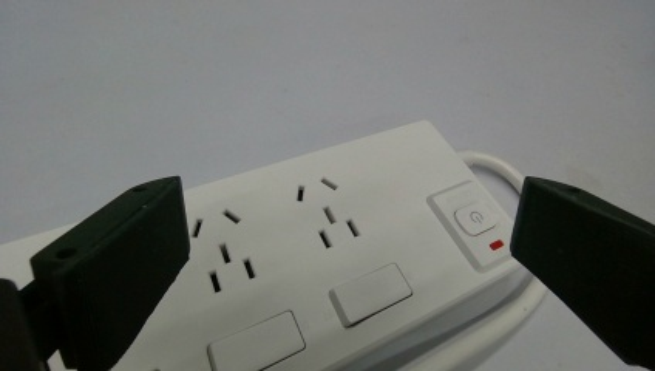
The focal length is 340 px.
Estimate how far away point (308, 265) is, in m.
0.127
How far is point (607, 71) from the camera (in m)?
0.268
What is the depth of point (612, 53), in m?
0.284
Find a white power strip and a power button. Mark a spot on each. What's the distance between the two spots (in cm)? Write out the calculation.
White power strip: at (351, 237), depth: about 13.5 cm
Power button: at (476, 218), depth: about 14.5 cm
Offset in the image plane: about 5.5 cm
Depth offset = 14.5 - 13.5 = 1.0 cm
Total distance = sqrt(offset in the image plane^2 + depth offset^2) = sqrt(5.5^2 + 1.0^2) = 5.6 cm
